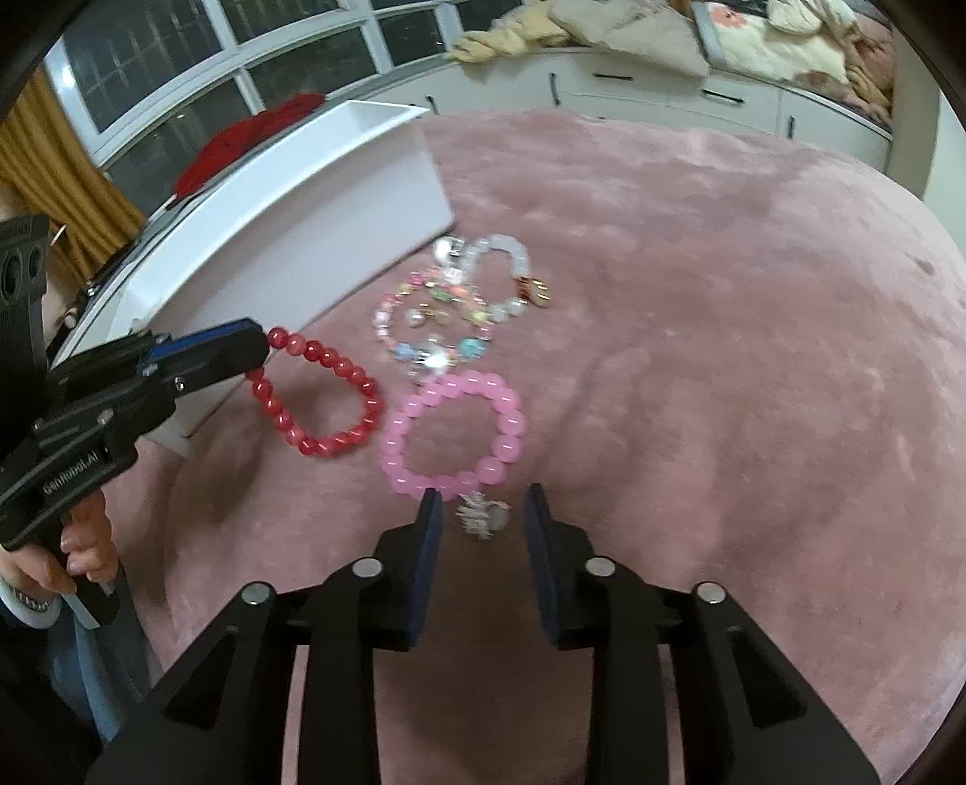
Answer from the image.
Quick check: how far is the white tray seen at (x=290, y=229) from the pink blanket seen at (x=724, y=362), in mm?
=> 243 mm
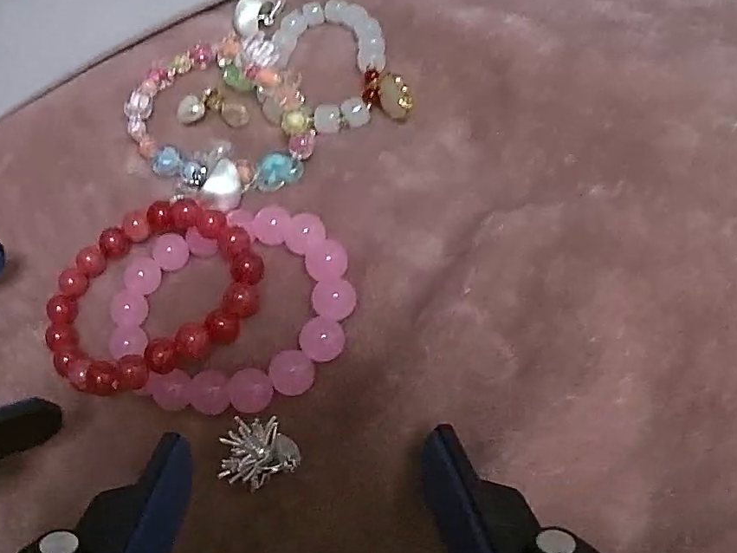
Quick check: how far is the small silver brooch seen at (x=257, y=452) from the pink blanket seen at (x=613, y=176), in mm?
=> 134 mm
